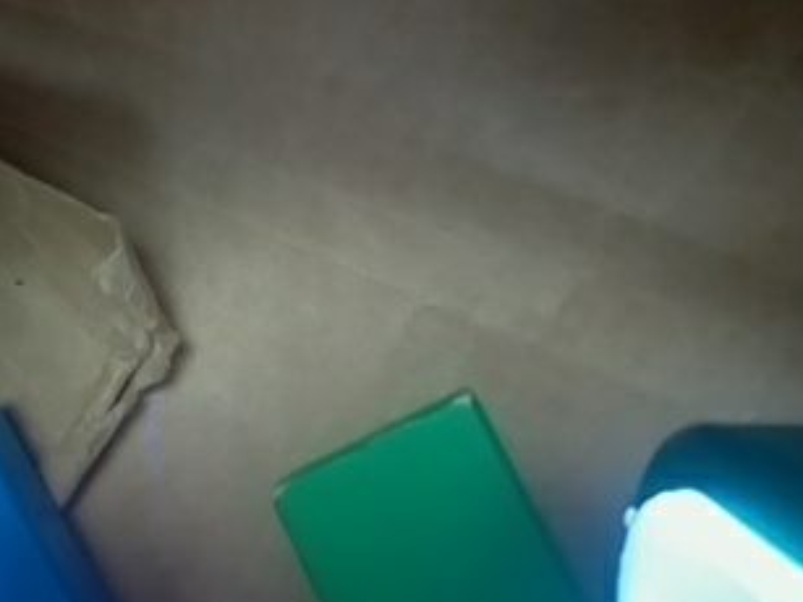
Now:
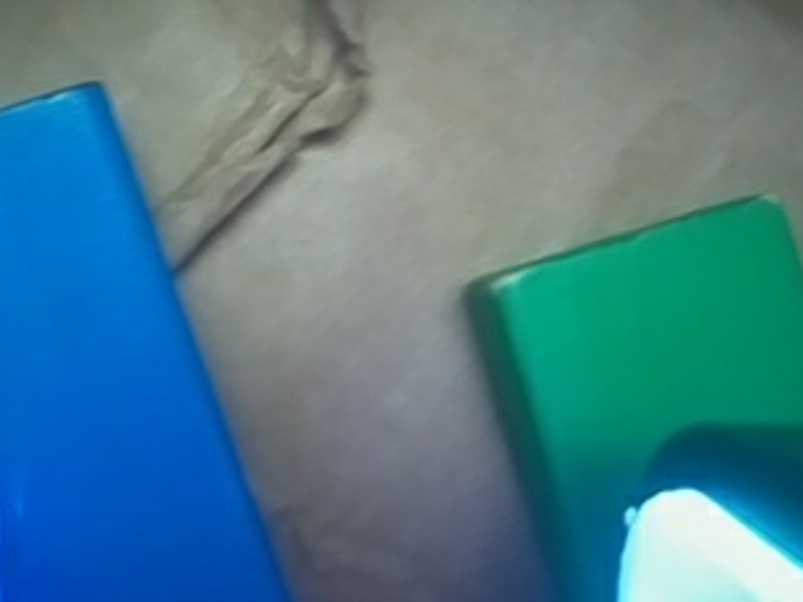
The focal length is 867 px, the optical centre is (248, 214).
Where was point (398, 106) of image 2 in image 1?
[210, 352]
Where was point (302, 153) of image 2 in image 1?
[146, 399]
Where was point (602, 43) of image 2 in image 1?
[353, 276]
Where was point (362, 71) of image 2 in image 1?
[171, 337]
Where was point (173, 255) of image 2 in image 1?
[62, 496]
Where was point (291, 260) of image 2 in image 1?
[151, 481]
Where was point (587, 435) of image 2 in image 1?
[357, 595]
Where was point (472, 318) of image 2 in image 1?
[286, 504]
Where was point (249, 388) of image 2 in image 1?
[136, 580]
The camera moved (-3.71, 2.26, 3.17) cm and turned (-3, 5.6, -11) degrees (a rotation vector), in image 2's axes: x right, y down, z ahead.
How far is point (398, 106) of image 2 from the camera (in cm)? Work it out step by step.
Match in image 1: (210, 352)
Lens distortion: small
With the camera's turn undone = (210, 352) rotated by (3, -5.6, 11) degrees = (104, 289)
Disparity in x = 104 - 398 = -294 px
Pixels from centre = 104 - 248 = -144 px
Depth = (focal length · move right - pixels from centre · move ahead) / disparity = (867 · (-3.71) - (-144) · 3.17) / (-294) = (-3216.57 - (-456.48)) / (-294) = -2760.09 / (-294) = 9.4 cm
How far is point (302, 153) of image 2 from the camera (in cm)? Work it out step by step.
Match in image 1: (146, 399)
Lens distortion: small
With the camera's turn undone = (146, 399) rotated by (3, -5.6, 11) degrees = (31, 324)
Disparity in x = 31 - 302 = -271 px
Pixels from centre = 31 - 248 = -217 px
Depth = (focal length · move right - pixels from centre · move ahead) / disparity = (867 · (-3.71) - (-217) · 3.17) / (-271) = (-3216.57 - (-687.89)) / (-271) = -2528.68 / (-271) = 9.3 cm
